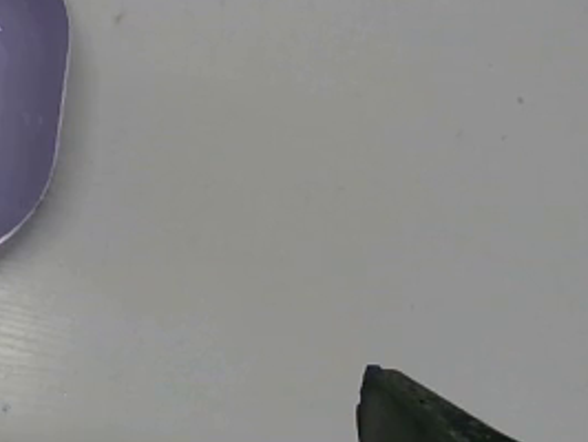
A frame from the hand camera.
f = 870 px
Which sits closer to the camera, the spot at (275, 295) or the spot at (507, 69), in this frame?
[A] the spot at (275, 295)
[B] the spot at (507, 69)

A

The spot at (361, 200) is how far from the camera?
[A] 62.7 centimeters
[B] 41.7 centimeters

B

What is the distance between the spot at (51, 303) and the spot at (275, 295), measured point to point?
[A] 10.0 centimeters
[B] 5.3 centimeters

A

